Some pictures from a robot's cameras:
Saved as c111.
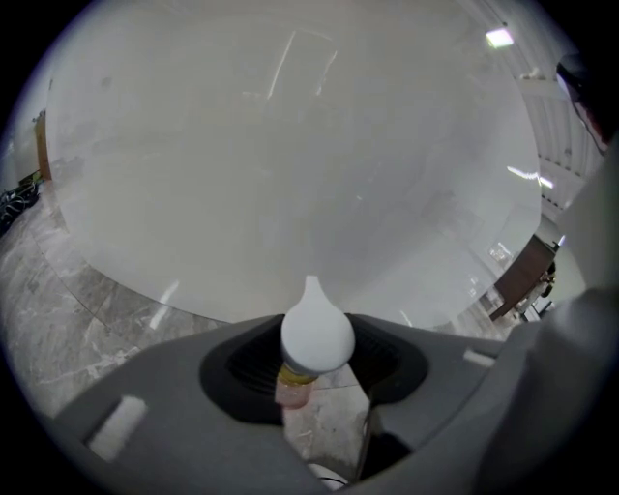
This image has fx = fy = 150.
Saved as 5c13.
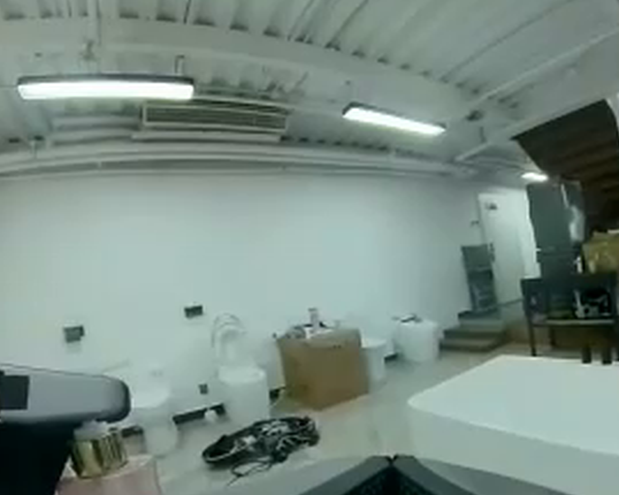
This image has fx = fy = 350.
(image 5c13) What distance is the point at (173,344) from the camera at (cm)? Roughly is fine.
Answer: 327 cm
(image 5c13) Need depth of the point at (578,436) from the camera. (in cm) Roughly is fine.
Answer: 66 cm
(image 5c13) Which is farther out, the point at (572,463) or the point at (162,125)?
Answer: the point at (162,125)
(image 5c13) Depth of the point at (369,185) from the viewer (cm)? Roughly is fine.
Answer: 448 cm
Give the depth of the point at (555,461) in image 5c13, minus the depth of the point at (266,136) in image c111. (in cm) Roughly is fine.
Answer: 12 cm
